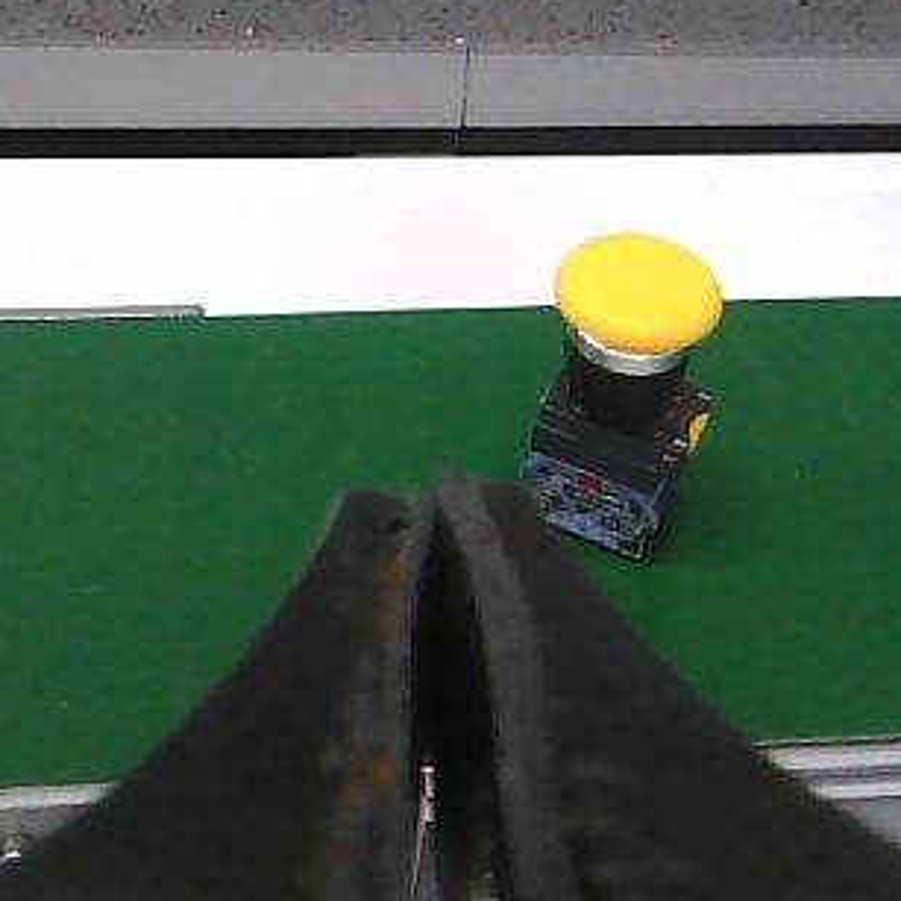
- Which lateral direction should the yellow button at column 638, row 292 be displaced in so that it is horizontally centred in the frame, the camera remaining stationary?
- Left.
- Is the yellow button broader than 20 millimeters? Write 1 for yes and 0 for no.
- 1
